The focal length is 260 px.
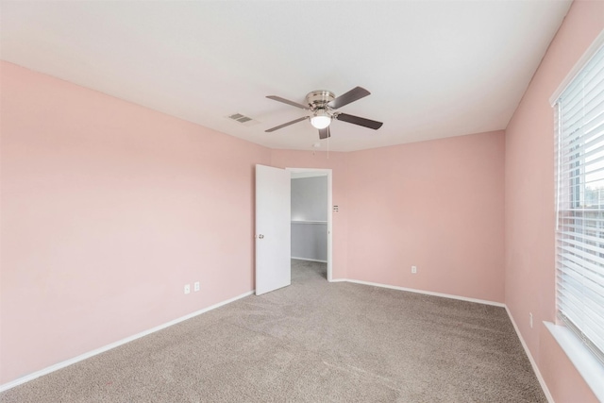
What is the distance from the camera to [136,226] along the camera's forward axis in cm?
272

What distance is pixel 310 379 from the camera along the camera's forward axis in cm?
205

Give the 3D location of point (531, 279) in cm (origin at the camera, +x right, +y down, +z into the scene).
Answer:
(200, 68, 225)

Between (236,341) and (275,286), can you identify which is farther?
(275,286)

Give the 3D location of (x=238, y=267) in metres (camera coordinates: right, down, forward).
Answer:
(-0.97, 1.01, 3.95)

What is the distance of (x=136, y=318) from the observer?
2717mm

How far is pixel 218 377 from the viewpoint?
6.86 feet

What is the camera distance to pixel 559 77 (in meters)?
1.62

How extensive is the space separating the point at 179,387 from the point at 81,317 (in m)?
1.16

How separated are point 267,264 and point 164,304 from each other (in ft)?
5.25

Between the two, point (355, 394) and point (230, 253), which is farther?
point (230, 253)

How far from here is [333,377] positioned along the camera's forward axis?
208 centimetres

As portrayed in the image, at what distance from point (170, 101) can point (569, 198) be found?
11.0 ft

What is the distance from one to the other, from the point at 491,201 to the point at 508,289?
1.17 meters

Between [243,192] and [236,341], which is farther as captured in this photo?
[243,192]

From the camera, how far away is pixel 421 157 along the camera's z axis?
13.5ft

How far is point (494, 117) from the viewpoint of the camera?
3.05m

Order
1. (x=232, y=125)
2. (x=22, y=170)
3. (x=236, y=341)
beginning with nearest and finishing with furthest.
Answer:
(x=22, y=170) < (x=236, y=341) < (x=232, y=125)

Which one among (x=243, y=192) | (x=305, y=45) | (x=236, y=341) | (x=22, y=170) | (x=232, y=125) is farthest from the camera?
(x=243, y=192)

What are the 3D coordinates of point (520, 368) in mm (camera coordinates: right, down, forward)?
(1805, 1380, 2137)

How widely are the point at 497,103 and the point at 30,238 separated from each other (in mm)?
4391

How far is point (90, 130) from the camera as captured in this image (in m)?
2.39

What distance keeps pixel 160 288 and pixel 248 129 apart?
2.23 meters
